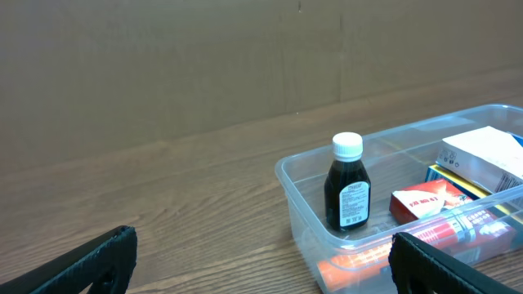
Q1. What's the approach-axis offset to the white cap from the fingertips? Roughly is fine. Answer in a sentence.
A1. The gripper's remaining advance to be level with the white cap is 17 cm.

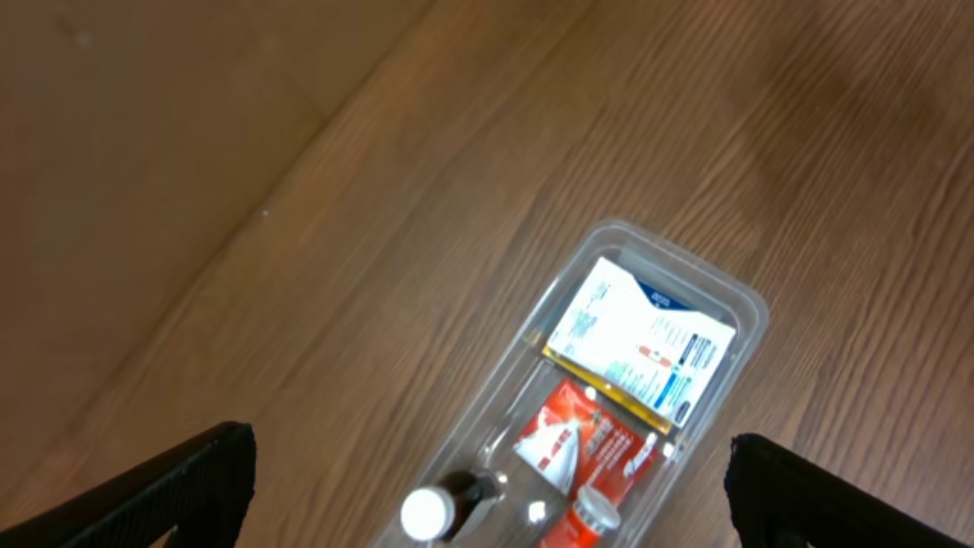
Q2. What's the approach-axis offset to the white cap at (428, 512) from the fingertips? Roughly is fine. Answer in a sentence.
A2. The gripper's remaining advance to be level with the white cap at (428, 512) is 14 cm.

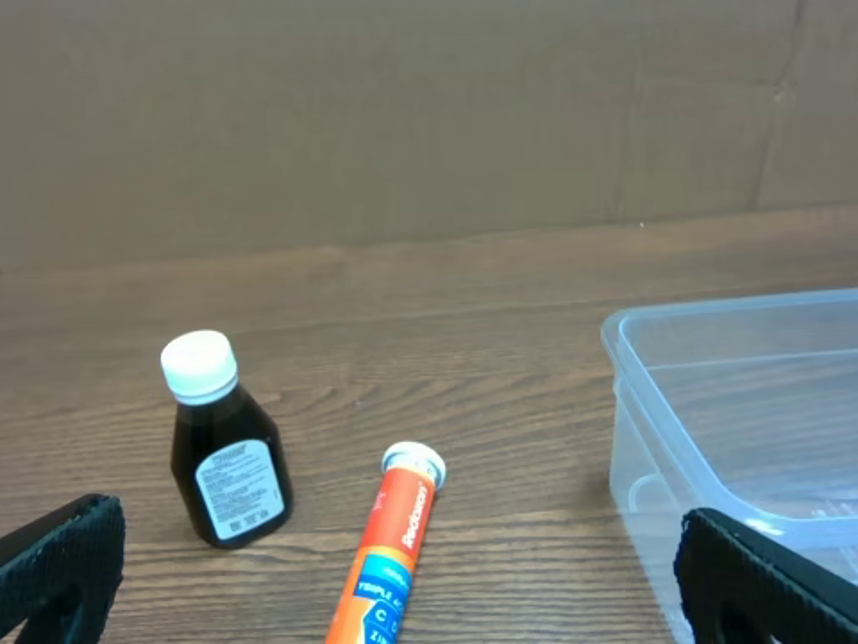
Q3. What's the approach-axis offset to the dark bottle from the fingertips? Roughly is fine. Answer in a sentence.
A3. The gripper's remaining advance to be level with the dark bottle is 14 cm.

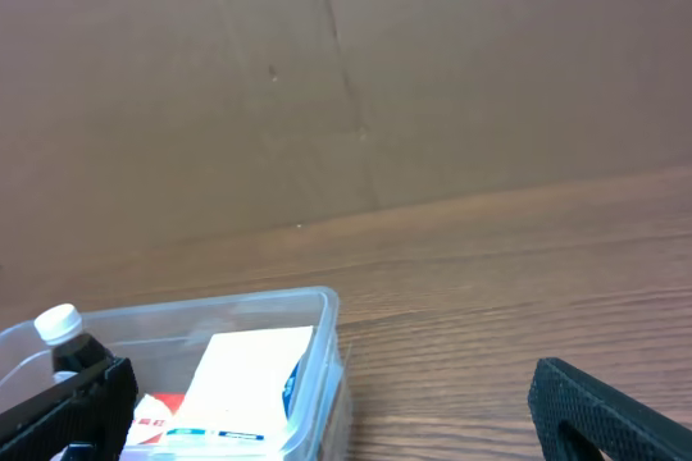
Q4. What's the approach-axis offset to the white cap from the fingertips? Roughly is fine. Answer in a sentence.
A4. The gripper's remaining advance to be level with the white cap is 20 cm.

